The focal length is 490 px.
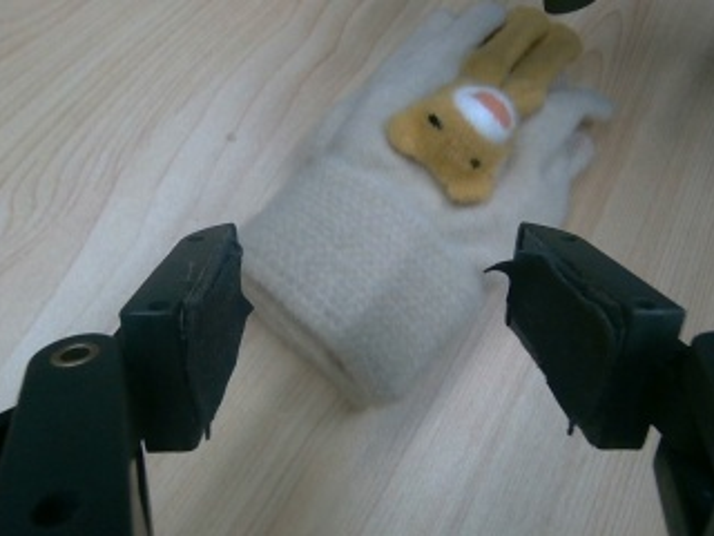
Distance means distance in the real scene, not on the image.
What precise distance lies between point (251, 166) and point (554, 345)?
14.7 centimetres

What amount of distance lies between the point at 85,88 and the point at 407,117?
13.8cm

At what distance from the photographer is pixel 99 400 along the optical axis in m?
0.06

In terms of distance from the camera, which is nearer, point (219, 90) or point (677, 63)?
point (219, 90)

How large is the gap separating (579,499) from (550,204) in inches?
4.13

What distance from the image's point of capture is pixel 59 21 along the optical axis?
211mm

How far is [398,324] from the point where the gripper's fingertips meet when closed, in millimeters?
46

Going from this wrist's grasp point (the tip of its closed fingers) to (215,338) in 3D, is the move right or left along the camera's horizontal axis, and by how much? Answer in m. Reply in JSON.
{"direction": "left", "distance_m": 0.027}

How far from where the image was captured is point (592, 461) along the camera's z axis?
0.18m

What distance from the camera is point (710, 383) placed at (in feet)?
0.21

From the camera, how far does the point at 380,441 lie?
166mm

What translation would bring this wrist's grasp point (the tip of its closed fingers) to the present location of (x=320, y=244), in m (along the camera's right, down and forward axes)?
(-0.013, -0.002, 0.038)

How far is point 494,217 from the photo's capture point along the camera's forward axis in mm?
164

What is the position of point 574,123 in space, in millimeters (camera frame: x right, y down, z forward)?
(89, -59, 200)

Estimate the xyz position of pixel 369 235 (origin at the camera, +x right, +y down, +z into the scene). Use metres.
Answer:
(0.004, -0.010, 0.150)

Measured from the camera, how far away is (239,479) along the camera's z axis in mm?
154

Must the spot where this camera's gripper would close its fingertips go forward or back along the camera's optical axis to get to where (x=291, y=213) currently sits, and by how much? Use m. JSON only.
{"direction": "forward", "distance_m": 0.043}

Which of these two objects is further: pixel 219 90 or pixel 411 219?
pixel 219 90

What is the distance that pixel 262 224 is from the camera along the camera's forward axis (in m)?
0.15

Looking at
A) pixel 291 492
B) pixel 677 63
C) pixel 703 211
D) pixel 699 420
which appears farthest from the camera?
pixel 677 63

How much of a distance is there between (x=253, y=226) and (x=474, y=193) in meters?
0.07

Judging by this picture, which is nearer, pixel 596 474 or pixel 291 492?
pixel 291 492

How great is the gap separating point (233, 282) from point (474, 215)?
9.4 centimetres

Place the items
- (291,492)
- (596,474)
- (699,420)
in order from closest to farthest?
(699,420) < (291,492) < (596,474)

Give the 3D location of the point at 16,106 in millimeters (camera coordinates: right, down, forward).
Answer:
(-138, -66, 191)

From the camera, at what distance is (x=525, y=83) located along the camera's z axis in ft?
0.63

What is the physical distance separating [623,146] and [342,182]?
164 millimetres
